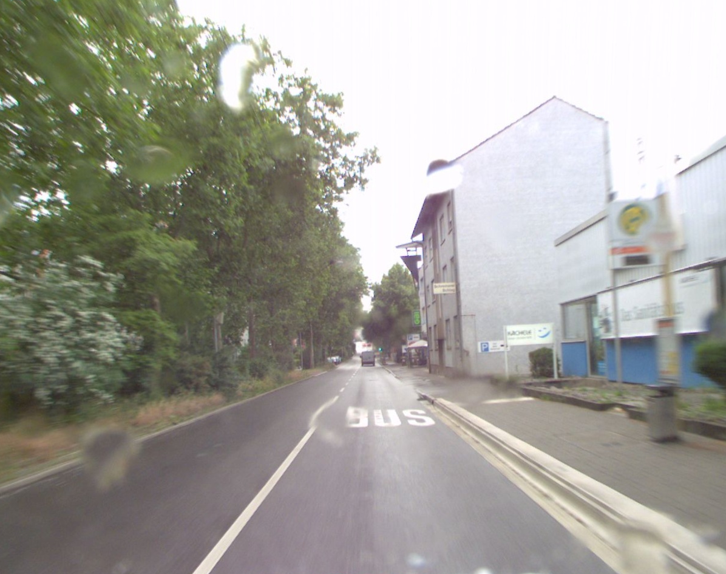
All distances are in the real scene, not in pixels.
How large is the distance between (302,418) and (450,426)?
4008mm

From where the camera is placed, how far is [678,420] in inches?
311

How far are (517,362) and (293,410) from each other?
14205mm

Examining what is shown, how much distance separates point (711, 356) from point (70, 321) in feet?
35.4

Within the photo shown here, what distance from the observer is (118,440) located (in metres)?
10.7

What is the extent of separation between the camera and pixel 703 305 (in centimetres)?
1266

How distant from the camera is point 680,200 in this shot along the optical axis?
1215 centimetres

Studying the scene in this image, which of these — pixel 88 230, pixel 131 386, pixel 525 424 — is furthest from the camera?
pixel 88 230

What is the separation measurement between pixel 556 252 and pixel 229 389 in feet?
43.6

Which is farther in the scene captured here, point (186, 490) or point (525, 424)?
point (525, 424)

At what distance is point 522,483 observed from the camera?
6721 millimetres

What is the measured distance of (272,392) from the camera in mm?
26122

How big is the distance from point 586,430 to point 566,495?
3372 millimetres

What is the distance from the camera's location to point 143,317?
572 inches

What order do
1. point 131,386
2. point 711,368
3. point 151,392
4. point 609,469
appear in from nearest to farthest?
point 609,469 → point 711,368 → point 151,392 → point 131,386

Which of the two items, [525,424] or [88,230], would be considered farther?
[88,230]

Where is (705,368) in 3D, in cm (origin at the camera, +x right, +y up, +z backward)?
(521, -125, -889)

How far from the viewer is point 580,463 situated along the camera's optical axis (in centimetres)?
670

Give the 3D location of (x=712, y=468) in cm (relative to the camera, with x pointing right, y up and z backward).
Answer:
(364, -187, -596)

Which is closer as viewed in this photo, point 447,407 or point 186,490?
point 186,490

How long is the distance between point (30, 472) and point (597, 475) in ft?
23.8

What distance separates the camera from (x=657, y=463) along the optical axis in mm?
6364

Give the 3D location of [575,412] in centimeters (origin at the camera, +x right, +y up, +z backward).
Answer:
(417, -245, -1138)
